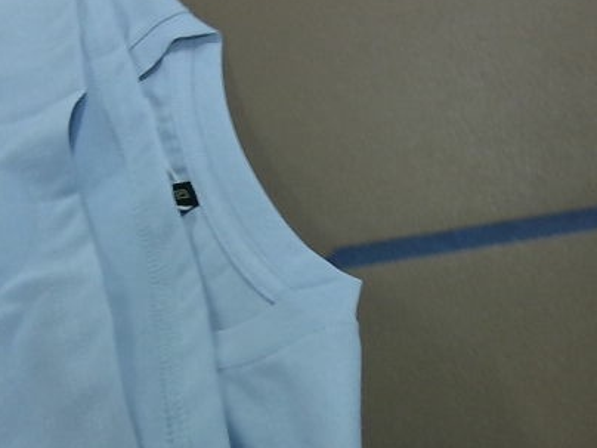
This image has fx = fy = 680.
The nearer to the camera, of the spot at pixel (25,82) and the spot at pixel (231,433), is the spot at pixel (231,433).
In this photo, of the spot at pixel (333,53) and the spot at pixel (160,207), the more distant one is the spot at pixel (333,53).
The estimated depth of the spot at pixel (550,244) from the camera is 10 inches.
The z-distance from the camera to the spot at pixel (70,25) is 12 inches.
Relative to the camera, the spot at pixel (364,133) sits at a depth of 12 inches.
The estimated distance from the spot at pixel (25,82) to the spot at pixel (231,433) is 7 inches.
